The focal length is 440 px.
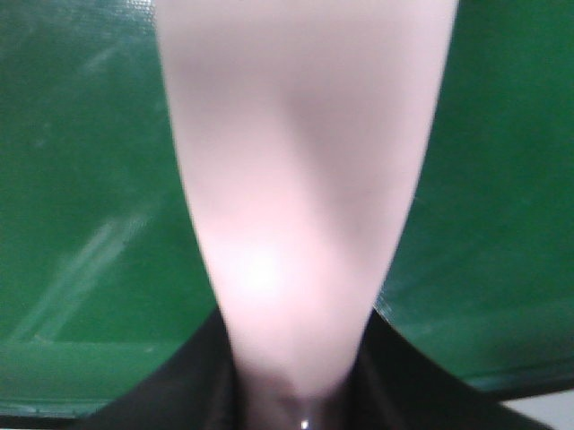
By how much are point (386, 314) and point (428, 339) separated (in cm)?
2.5

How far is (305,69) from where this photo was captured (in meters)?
0.068

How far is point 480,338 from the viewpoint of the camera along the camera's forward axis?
7.79 inches

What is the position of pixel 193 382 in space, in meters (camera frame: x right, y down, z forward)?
(-0.015, 0.029, 0.072)

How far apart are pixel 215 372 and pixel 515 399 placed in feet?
0.592

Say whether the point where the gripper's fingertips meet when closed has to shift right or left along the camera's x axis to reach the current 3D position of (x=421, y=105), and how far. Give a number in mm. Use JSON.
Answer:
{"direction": "right", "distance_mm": 26}

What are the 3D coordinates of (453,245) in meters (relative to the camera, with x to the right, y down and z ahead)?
(0.065, 0.018, 0.177)

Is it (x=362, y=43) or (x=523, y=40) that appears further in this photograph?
(x=523, y=40)

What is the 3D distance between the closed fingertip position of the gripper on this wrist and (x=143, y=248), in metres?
0.081

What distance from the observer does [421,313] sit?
192mm

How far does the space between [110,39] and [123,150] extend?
1.49 inches

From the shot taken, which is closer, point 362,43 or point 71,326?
point 362,43

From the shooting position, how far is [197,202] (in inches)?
3.26

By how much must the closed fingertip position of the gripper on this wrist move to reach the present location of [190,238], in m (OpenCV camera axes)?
(-0.038, -0.015, 0.053)

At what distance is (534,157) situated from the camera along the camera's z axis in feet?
0.518

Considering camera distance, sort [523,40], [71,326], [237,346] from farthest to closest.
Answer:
[71,326] > [523,40] > [237,346]

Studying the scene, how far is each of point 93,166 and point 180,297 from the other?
0.216 feet

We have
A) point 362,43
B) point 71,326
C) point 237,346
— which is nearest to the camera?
point 362,43

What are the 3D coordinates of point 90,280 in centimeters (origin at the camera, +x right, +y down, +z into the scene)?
(-8.2, 3.3, 18.5)

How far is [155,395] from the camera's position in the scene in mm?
68

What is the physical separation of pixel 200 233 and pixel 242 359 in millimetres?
33

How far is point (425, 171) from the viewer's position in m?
0.158

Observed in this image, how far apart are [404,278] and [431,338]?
37mm

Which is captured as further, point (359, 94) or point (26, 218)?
point (26, 218)

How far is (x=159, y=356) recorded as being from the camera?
20.5cm

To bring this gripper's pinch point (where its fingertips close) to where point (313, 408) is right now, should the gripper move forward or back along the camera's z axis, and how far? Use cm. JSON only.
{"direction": "back", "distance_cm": 3.4}

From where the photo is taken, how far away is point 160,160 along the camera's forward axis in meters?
0.157
